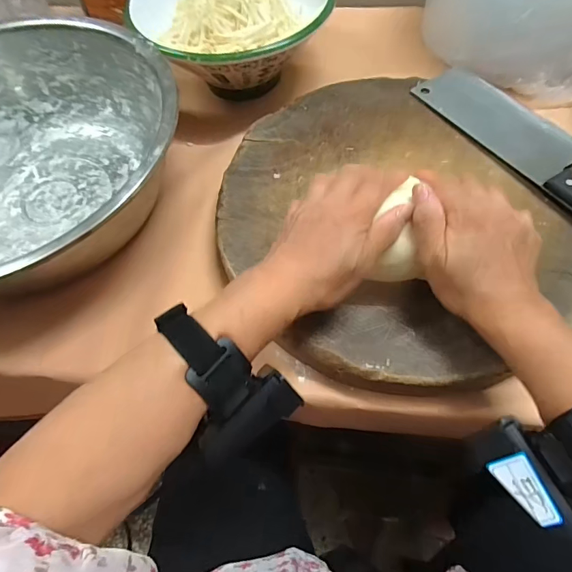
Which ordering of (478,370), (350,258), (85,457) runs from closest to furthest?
(85,457), (350,258), (478,370)

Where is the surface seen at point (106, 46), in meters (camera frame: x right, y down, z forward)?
(-0.196, -0.261, 0.463)

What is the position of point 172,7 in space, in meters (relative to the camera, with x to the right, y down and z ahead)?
(-0.136, -0.333, 0.507)

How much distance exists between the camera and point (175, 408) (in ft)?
0.76

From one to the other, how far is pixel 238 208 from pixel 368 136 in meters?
0.17

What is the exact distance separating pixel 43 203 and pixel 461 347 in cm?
46.6

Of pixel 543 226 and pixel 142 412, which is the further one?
pixel 543 226

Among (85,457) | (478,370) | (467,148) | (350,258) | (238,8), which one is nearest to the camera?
(85,457)

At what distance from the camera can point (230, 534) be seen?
431mm

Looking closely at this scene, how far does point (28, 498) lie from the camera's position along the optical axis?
188 mm

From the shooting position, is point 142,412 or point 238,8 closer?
point 142,412

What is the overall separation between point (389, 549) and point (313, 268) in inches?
33.76

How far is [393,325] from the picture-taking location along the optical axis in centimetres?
32.8

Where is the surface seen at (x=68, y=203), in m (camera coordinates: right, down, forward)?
(-0.248, -0.093, 0.475)

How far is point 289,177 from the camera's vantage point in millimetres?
418

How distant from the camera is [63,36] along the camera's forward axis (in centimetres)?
47.4

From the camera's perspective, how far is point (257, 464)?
0.46m

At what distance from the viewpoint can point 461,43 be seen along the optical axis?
1.646ft

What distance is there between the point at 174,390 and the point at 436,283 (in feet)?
0.62

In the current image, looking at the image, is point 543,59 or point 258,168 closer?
point 258,168

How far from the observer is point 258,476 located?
18.01 inches

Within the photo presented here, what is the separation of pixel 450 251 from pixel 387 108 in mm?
258

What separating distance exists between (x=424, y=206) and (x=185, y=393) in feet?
0.66
